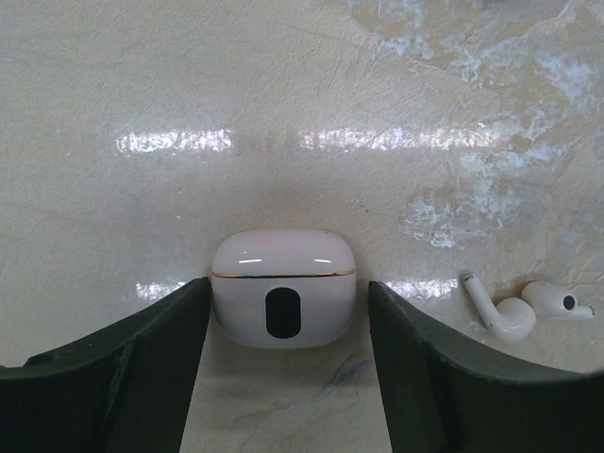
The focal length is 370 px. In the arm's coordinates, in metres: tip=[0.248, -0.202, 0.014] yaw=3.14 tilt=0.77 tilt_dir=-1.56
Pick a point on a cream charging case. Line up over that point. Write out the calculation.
Cream charging case: pixel (284, 283)
Going straight down, the gripper lands at: (287, 290)
Error right in the picture ~ 0.000 m
Error up in the picture ~ 0.007 m
Picture right, in the arm's axes = (cos(yaw), sin(yaw)) = (cos(3.14), sin(3.14)) = (-1.000, 0.002)
Picture up, in the arm's axes = (-sin(yaw), cos(yaw)) = (-0.002, -1.000)
Move = error right * picture right + error up * picture up = 0.000 * (-1.000, 0.002) + 0.007 * (-0.002, -1.000) = (0.000, -0.007) m
Target = tip + move = (0.248, -0.202) + (0.000, -0.007) = (0.248, -0.209) m
Length of the move = sqrt(0.000**2 + (-0.007)**2) = 0.007 m
Lined up already (within 0.02 m)? 0.007 < 0.02, so yes
